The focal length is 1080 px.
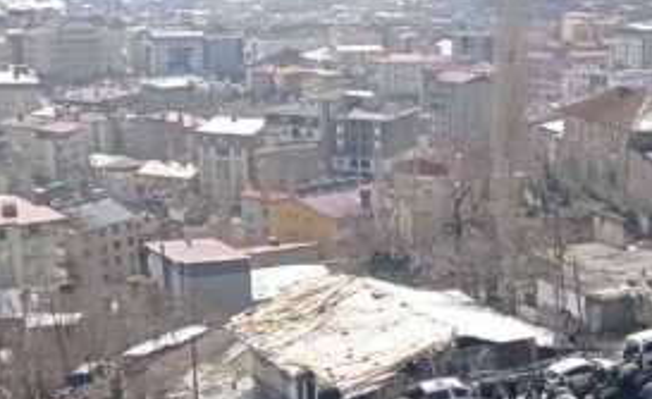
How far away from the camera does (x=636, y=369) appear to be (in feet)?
30.2

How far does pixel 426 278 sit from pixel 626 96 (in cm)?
1001

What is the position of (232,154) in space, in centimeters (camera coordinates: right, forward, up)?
(-475, 5806, 235)

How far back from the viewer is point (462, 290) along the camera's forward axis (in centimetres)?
3131

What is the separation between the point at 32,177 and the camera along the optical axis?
210 feet

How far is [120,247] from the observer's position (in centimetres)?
4750

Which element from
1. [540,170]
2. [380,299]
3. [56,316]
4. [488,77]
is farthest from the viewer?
[488,77]

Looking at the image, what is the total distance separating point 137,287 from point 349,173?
24384mm

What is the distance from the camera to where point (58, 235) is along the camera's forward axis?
45547 millimetres

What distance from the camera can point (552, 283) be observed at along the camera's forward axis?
91.7ft

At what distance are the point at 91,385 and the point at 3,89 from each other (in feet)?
195

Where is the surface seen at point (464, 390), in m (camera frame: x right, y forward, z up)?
(2.20, 17.06, -3.05)

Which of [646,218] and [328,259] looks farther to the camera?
[328,259]

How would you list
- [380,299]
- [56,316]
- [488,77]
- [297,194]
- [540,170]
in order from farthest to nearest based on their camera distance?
1. [488,77]
2. [297,194]
3. [540,170]
4. [56,316]
5. [380,299]

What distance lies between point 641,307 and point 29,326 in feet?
57.3

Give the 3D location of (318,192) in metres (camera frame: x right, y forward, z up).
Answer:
(-0.27, 51.54, 0.32)

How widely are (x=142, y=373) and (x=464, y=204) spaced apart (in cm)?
1557

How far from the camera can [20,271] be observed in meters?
44.2

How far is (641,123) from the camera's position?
35.3m

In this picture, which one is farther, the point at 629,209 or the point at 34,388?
the point at 629,209

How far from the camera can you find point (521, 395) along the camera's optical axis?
56.9 feet

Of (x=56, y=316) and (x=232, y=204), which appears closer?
(x=56, y=316)

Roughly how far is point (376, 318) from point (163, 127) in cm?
4999
